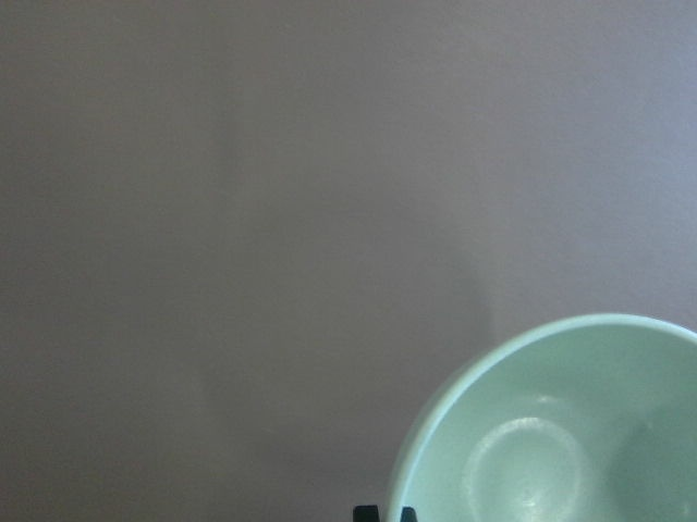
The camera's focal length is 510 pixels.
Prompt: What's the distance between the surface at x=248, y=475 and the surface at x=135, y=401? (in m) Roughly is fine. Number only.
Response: 0.06

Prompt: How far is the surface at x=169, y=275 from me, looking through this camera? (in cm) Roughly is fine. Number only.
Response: 23

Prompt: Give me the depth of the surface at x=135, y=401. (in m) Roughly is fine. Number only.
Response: 0.22

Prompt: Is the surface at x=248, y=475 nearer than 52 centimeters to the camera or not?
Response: yes

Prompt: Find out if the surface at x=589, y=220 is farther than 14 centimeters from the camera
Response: yes

